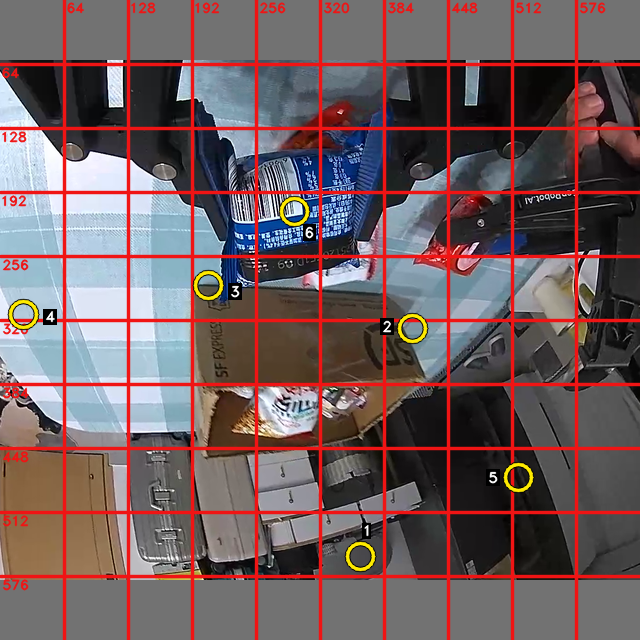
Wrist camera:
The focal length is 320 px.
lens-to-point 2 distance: 42.7 centimetres
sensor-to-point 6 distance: 9.8 centimetres
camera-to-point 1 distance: 173.2 centimetres
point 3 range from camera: 25.9 centimetres
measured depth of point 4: 20.4 centimetres
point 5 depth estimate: 200.3 centimetres
